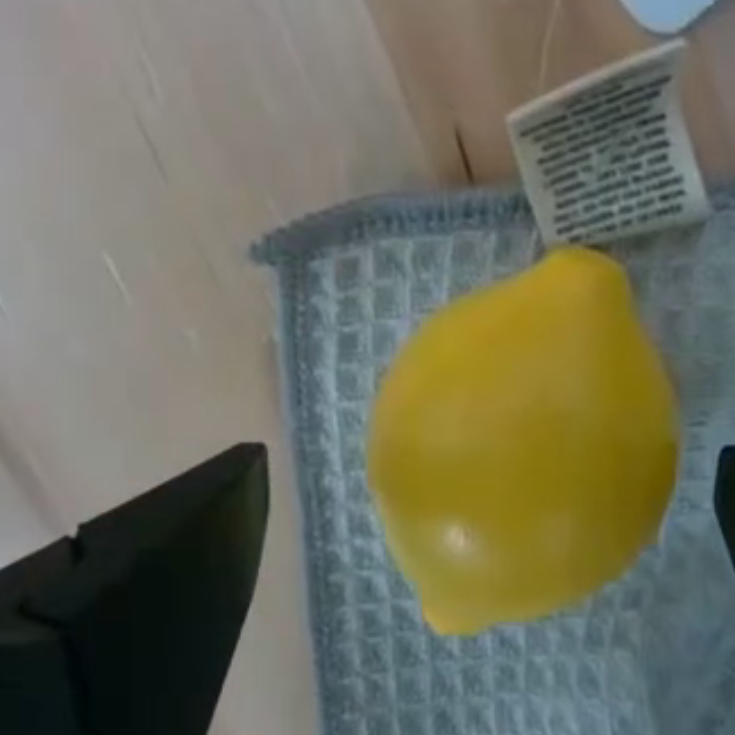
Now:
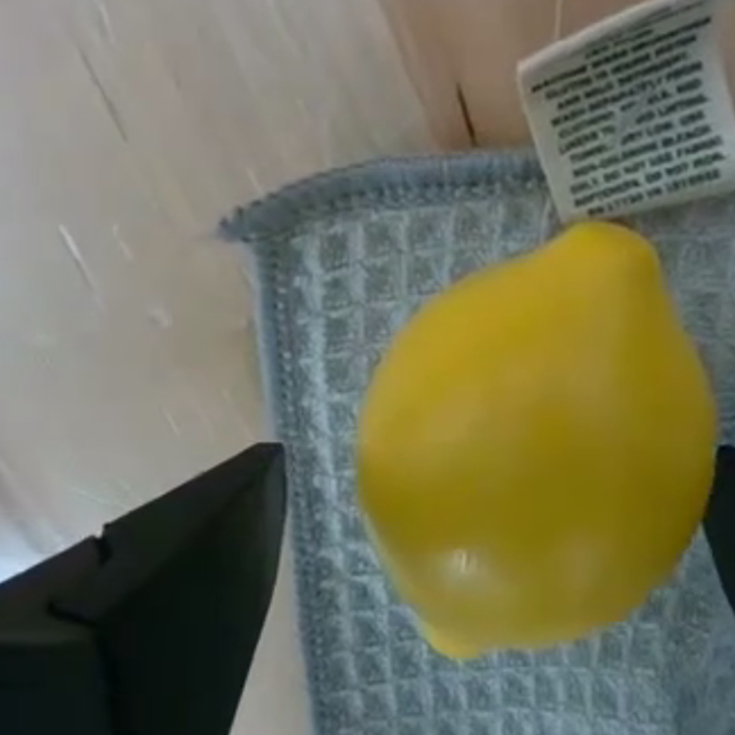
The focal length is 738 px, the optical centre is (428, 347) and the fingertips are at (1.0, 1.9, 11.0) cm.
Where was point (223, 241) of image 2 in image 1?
[253, 264]
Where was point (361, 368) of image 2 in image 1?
[369, 378]
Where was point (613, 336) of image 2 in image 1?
[589, 344]
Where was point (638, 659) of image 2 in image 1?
[618, 644]
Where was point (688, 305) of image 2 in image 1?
[657, 321]
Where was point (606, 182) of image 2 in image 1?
[585, 214]
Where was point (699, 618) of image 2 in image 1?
[673, 605]
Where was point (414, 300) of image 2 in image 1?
[416, 317]
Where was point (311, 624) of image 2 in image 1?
[320, 615]
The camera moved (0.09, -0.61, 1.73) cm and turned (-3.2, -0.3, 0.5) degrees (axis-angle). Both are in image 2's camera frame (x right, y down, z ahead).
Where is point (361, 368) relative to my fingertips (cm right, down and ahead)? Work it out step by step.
Same point in image 1: (369, 378)
Lens distortion: small
Without the rotation = (369, 378) rotated by (3.2, 0.3, -0.5) degrees = (373, 337)
Shift in y = 337 − 368 = -31 px
Pixels from centre = 337 − 347 = -10 px
Depth = (focal length × move down − pixels from centre × move ahead) ÷ shift = (738 × (-0.61) − (-10) × 1.73) ÷ (-31) = (-450.18 − (-17.3)) ÷ (-31) = -432.88 ÷ (-31) = 14.0 cm
Right of the camera = (x − centre x) × depth ÷ focal length = (361 − 428) × 14.0 ÷ 738 = -1.3 cm
Down from the camera = (y − centre y) × depth ÷ focal length = (368 − 347) × 14.0 ÷ 738 = 0.4 cm
From the fingertips = (right, down, depth) − fingertips = (-1.3, 0.4, 14.0) − (1.0, 1.9, 11.0) = (-2.3, -1.5, 3.0) cm
Between the fingers? no
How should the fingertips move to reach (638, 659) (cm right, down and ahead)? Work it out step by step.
Same point in image 1: (618, 644)
Lens distortion: small
Without the rotation = (618, 644) rotated by (3.2, 0.3, -0.5) degrees = (621, 596)
Shift in y = 596 − 659 = -63 px
Pixels from centre = 596 − 347 = 249 px
Depth = (focal length × move down − pixels from centre × move ahead) ÷ shift = (738 × (-0.61) − 249 × 1.73) ÷ (-63) = (-450.18 − 430.77) ÷ (-63) = -880.95 ÷ (-63) = 14.0 cm
Right of the camera = (x − centre x) × depth ÷ focal length = (638 − 428) × 14.0 ÷ 738 = 4.0 cm
Down from the camera = (y − centre y) × depth ÷ focal length = (659 − 347) × 14.0 ÷ 738 = 5.9 cm
From the fingertips = (right, down, depth) − fingertips = (4.0, 5.9, 14.0) − (1.0, 1.9, 11.0) = (3.0, 4.0, 3.0) cm
Between the fingers? no
